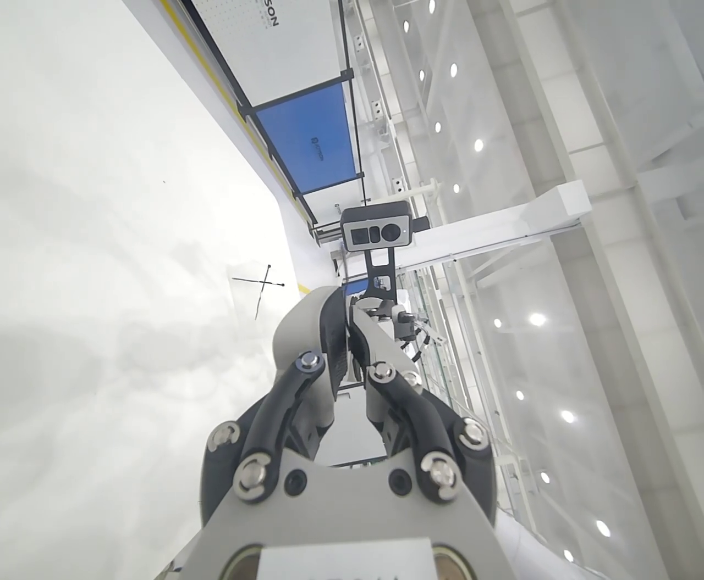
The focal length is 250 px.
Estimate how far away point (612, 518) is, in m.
2.710
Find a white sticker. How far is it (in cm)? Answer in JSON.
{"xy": [389, 558], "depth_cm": 4.5}
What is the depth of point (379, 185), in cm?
440.1
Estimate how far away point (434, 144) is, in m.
4.444
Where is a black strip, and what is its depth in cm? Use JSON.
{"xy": [360, 174], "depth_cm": 304.2}
